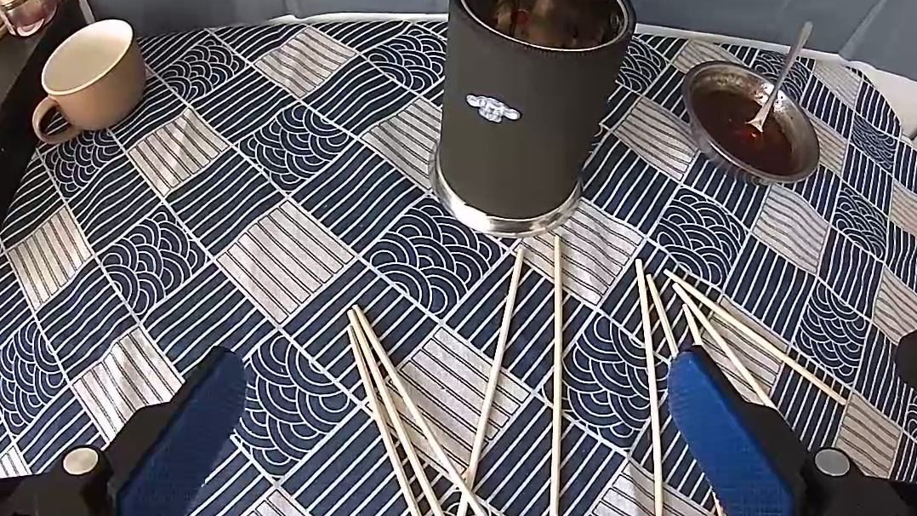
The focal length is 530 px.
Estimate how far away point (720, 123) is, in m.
0.43
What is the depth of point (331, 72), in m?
0.45
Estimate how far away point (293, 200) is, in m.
0.38
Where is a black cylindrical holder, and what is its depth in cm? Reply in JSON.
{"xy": [528, 109], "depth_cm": 27.8}
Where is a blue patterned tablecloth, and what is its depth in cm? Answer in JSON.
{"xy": [286, 245], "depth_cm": 35.6}
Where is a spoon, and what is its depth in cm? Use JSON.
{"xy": [783, 75], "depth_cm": 43.6}
